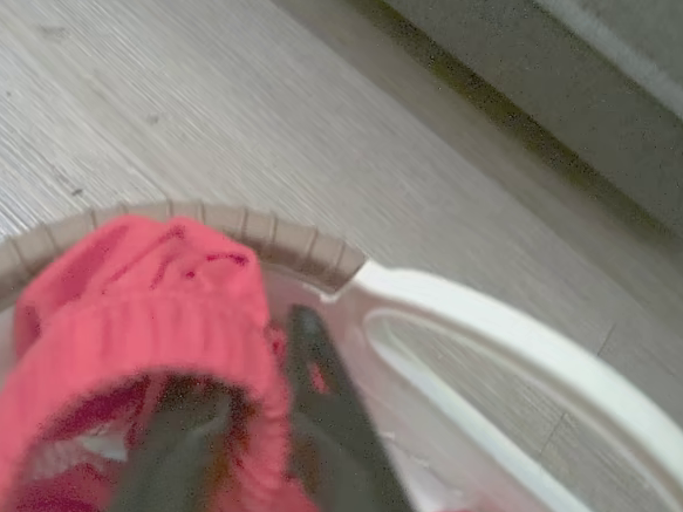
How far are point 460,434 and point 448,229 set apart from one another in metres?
0.202

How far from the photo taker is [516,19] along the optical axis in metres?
0.257

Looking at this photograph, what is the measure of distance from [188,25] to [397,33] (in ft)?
0.444

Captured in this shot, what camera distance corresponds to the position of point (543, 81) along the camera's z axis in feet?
0.923

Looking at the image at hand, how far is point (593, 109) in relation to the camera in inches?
10.82

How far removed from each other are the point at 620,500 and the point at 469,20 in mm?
260

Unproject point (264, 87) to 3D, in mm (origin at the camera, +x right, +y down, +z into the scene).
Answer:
(-46, -99, 331)

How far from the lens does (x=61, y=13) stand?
30.5cm

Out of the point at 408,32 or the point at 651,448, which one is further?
the point at 408,32

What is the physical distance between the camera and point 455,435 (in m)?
0.152

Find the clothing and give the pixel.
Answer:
(127,318)

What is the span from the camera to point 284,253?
0.417 feet

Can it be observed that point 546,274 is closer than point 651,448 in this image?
No

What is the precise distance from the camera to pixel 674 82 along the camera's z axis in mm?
235

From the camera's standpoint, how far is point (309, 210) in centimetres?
31.4

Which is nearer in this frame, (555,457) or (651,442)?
(651,442)

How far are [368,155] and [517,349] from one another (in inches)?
9.31

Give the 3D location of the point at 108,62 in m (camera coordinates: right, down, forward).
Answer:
(-0.129, -0.108, 0.304)
